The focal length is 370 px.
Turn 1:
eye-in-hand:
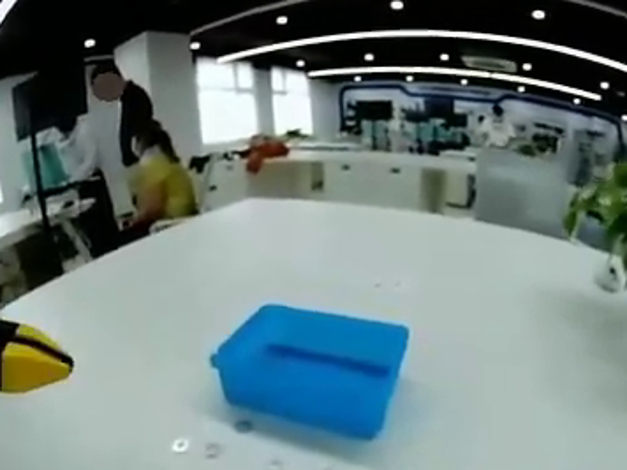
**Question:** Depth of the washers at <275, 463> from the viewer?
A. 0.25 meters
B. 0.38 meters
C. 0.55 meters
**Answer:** A

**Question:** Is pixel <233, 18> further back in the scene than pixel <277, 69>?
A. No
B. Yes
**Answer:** A

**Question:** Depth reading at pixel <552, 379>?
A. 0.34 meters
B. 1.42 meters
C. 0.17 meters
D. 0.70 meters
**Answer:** A

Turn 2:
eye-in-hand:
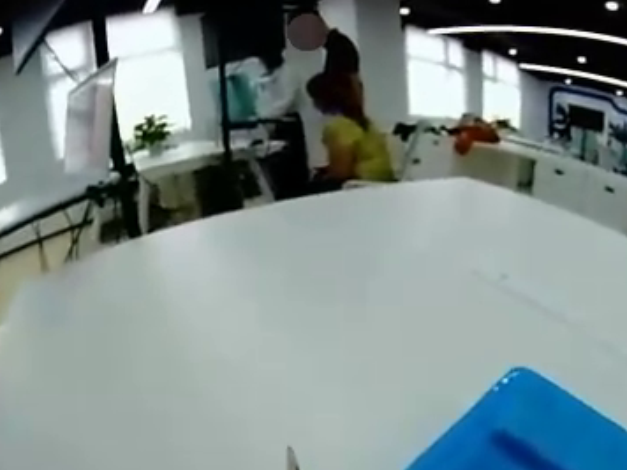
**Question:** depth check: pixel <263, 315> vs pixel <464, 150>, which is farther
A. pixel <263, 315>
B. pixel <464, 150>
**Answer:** B

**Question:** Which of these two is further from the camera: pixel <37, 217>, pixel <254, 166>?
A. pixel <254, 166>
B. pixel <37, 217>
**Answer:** A

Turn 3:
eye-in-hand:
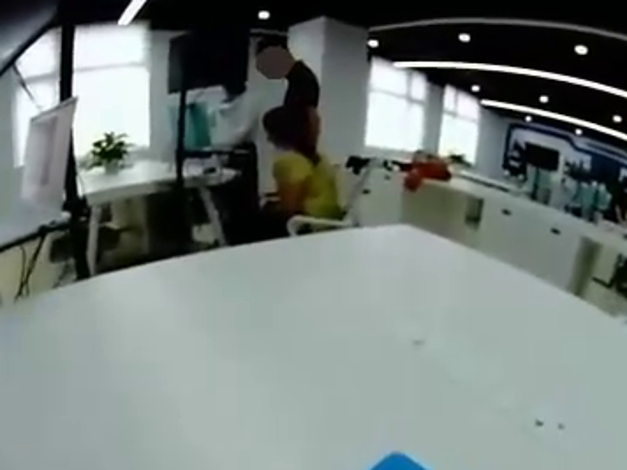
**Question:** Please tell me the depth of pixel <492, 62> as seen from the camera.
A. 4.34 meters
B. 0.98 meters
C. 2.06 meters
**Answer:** A

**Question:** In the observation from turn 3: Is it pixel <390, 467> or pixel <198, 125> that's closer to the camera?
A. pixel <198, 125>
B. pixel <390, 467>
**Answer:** B

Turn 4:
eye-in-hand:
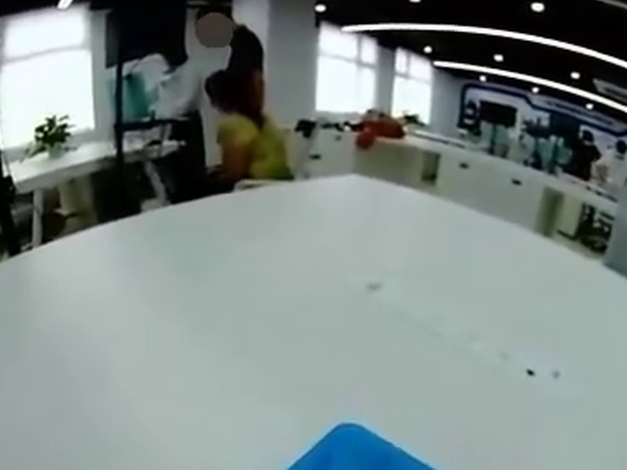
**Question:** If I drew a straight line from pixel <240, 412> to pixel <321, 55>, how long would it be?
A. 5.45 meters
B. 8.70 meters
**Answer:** A

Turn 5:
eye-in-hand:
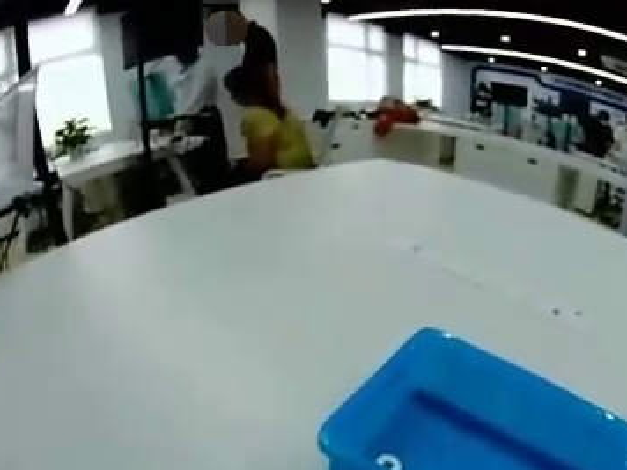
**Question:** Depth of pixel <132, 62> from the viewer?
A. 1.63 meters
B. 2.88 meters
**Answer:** A

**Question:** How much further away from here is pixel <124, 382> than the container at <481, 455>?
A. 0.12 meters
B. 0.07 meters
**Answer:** B

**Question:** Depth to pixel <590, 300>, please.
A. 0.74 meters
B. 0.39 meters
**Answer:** B

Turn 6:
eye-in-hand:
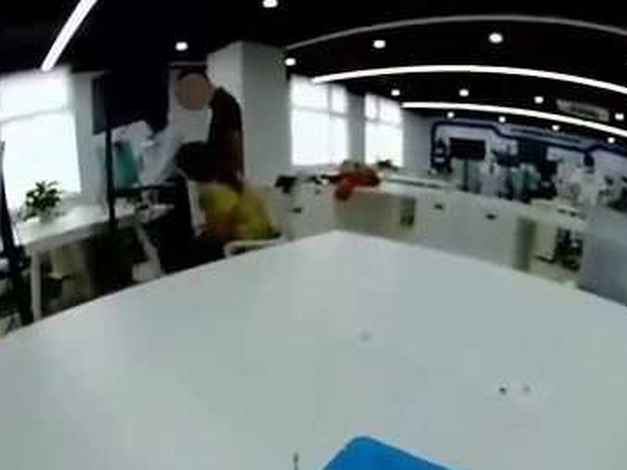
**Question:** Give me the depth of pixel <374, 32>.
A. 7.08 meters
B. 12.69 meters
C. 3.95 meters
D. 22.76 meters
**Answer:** C

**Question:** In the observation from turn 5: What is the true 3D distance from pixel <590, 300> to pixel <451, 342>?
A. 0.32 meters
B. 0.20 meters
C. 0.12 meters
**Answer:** A

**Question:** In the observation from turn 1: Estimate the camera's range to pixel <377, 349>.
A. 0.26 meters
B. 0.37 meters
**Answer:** B

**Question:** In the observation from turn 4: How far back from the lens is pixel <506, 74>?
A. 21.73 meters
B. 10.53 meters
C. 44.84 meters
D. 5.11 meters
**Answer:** D

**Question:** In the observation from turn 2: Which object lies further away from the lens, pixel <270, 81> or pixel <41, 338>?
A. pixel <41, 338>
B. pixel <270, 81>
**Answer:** B

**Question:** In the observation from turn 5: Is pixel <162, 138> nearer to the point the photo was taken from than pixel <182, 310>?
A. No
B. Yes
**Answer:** A

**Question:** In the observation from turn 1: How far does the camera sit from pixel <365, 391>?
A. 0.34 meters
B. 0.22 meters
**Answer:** A

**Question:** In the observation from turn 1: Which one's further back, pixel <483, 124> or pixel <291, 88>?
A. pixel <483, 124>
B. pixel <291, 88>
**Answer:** B

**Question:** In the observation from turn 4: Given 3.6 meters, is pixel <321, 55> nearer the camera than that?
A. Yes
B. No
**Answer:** B

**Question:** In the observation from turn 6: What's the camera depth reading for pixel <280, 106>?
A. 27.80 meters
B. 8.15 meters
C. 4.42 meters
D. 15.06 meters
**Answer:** C

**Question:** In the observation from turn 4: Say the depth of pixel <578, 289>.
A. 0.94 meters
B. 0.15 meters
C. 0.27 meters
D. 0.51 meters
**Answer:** D

